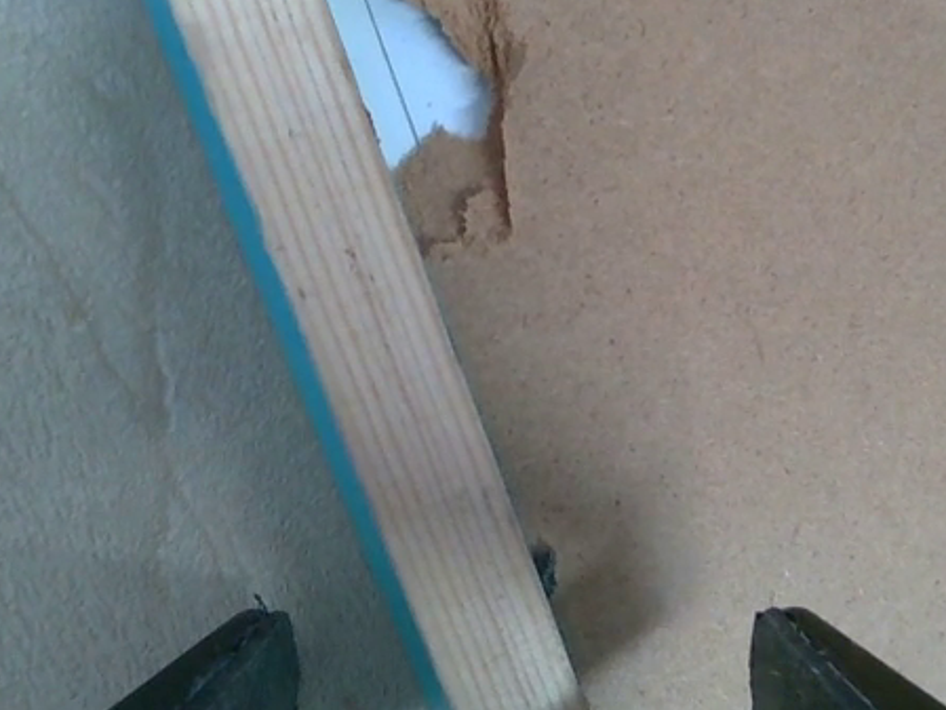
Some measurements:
Along the approach axis, how far is the board at (456, 175) ahead of the jaws? Answer: Looks like 35 mm.
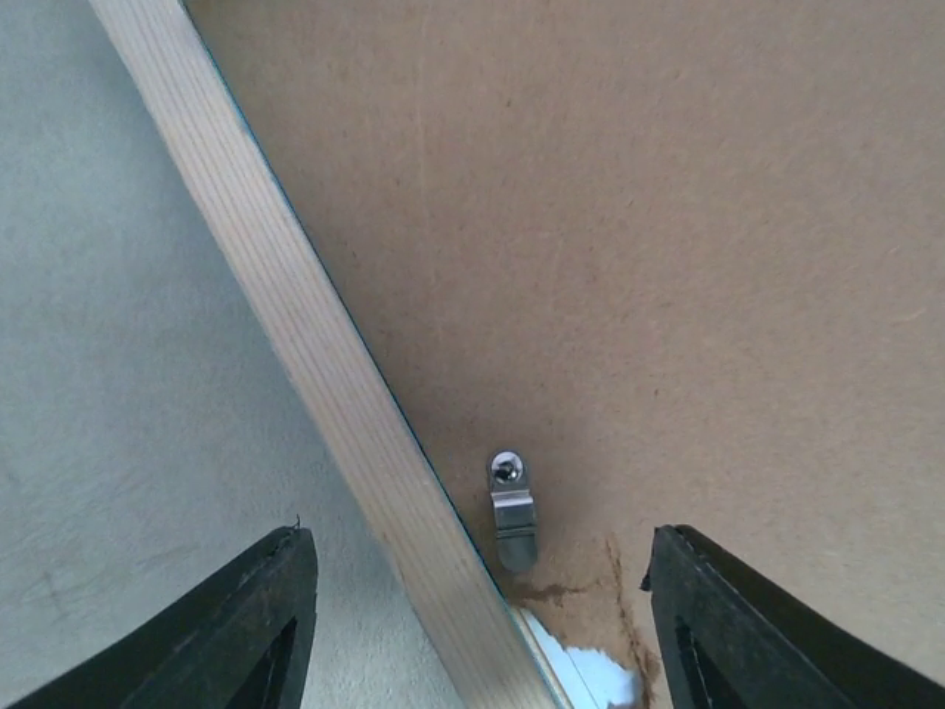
Along the approach axis, how far is the small metal clip ahead of the jaws? Answer: Looks like 19 mm.
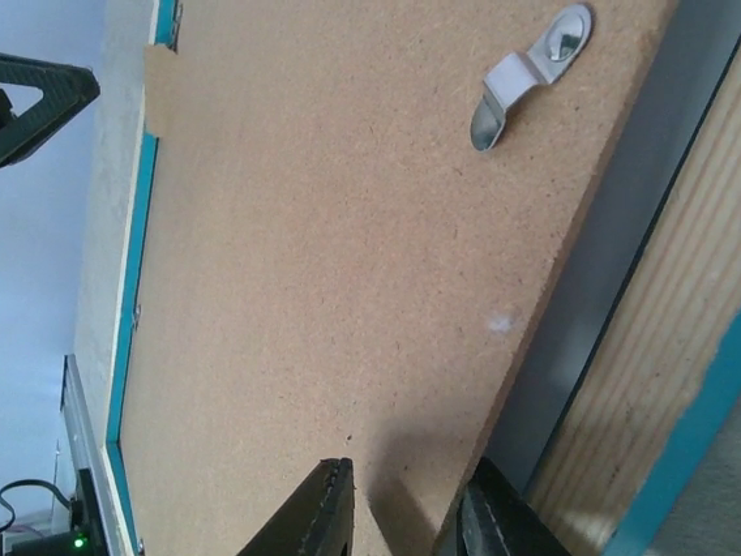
Along the approach axis, how far is the wood rail at (690, 300) ahead of the jaws? Answer: Looks like 7 mm.
